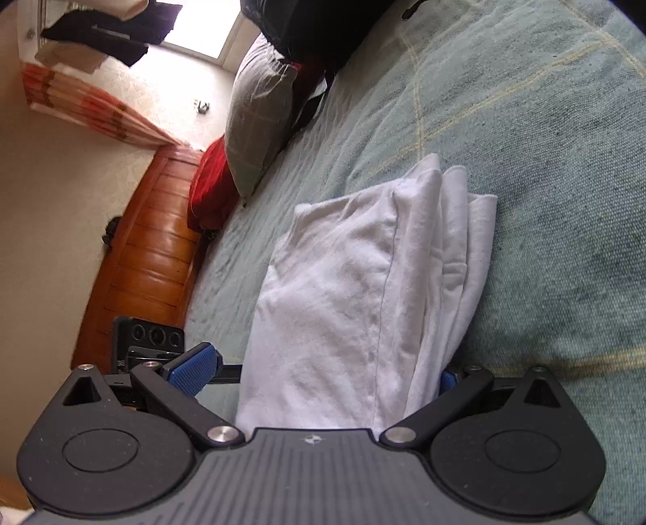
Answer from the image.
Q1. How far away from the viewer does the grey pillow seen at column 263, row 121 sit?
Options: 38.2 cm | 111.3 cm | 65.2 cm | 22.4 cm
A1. 65.2 cm

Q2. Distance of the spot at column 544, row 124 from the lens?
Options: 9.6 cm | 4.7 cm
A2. 9.6 cm

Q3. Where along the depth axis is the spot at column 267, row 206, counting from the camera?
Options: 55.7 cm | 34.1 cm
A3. 55.7 cm

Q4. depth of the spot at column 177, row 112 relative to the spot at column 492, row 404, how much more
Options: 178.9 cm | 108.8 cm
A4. 178.9 cm

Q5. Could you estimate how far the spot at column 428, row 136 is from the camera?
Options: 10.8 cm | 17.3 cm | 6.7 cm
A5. 17.3 cm

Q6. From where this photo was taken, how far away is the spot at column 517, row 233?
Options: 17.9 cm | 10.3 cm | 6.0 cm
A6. 10.3 cm

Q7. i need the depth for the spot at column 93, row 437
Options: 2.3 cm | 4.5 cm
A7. 4.5 cm

